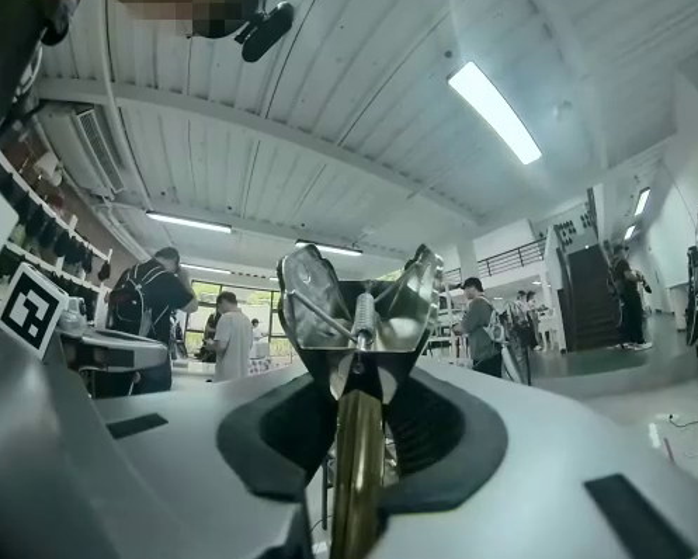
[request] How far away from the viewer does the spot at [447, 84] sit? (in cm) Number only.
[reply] 112.9
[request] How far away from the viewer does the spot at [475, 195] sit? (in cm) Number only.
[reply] 252.7
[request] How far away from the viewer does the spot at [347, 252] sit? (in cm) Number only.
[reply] 358.8
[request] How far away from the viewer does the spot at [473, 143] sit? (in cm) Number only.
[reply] 167.7
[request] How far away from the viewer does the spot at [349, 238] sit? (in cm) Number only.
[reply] 392.5
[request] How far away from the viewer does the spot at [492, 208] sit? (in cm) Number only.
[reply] 281.2
